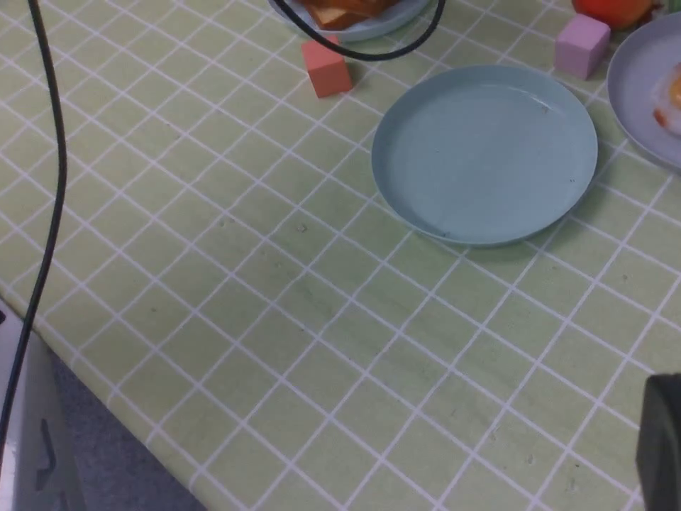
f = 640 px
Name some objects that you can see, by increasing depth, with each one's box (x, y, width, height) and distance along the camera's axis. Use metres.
- light blue plate: [372, 66, 226, 180], 0.550 m
- pink block: [554, 14, 56, 65], 0.556 m
- red block: [301, 36, 52, 62], 0.587 m

